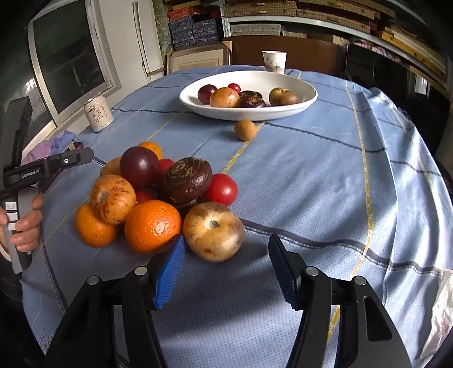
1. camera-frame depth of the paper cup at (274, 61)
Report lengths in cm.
37.6 centimetres.
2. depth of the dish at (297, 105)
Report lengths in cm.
20.3 centimetres.
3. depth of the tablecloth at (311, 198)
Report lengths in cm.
15.2 centimetres.
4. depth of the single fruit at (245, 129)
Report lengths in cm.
20.2 centimetres.
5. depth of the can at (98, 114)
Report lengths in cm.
30.4 centimetres.
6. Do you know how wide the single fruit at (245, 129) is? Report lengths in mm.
27 millimetres.
